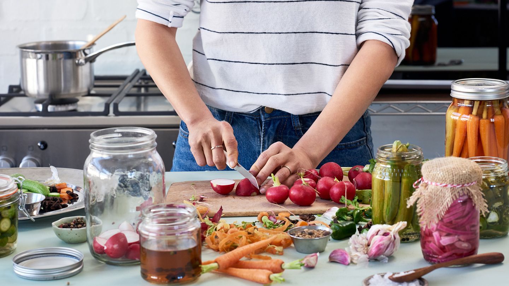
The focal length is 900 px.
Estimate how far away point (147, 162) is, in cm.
116.0
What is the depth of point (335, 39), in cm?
158.8
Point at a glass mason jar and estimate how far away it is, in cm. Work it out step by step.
Location: (120, 190)
Endpoints: (110, 263), (129, 127)
Size in the image = sqrt((129 - 110)^2 + (263 - 127)^2) = 137 px
Physical size ≈ 17.7 cm
Depth = focal length * physical size / size in the image = 900 * 17.7 / 137 = 116.3 cm
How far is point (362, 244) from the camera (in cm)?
114.6
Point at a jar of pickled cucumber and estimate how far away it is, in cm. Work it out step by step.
Location: (396, 186)
Endpoints: (396, 141), (401, 240)
Size in the image = sqrt((401 - 396)^2 + (240 - 141)^2) = 99 px
Physical size ≈ 13.2 cm
Depth = focal length * physical size / size in the image = 900 * 13.2 / 99 = 120.0 cm
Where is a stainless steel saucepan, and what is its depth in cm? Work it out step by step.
Location: (58, 68)
Endpoints: (21, 74), (134, 43)
Size in the image = sqrt((134 - 21)^2 + (74 - 43)^2) = 117 px
Physical size ≈ 28.0 cm
Depth = focal length * physical size / size in the image = 900 * 28.0 / 117 = 215.4 cm
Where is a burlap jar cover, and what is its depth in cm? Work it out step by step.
Location: (446, 187)
Endpoints: (408, 206), (479, 168)
Size in the image = sqrt((479 - 408)^2 + (206 - 168)^2) = 81 px
Physical size ≈ 9.8 cm
Depth = focal length * physical size / size in the image = 900 * 9.8 / 81 = 108.9 cm
